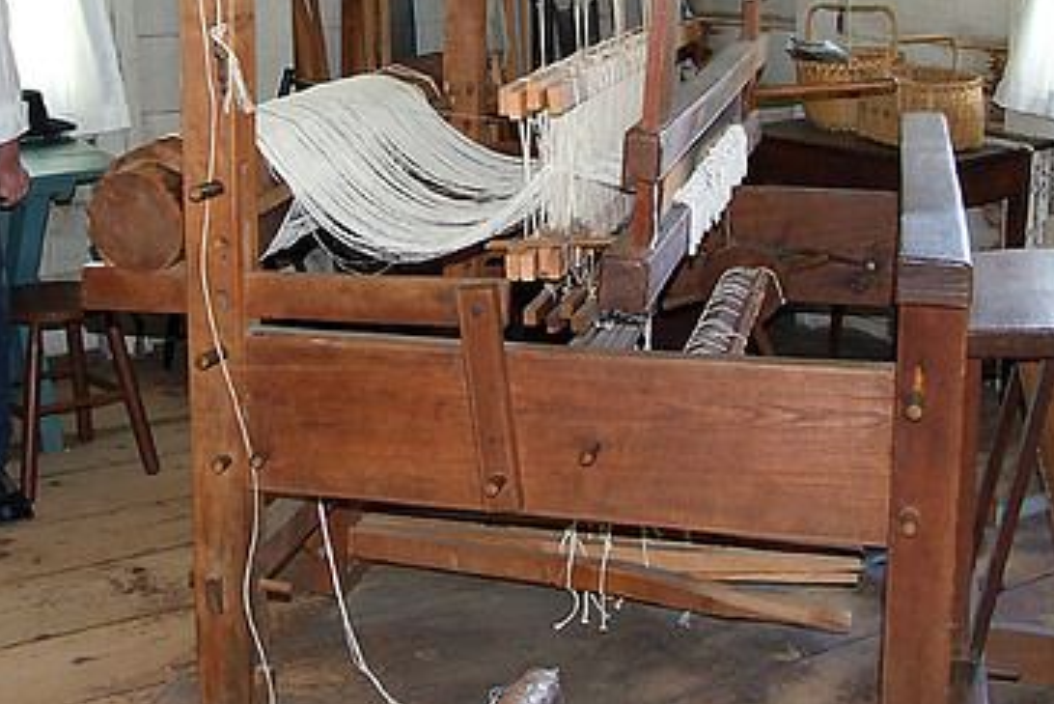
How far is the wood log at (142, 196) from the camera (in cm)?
247.7
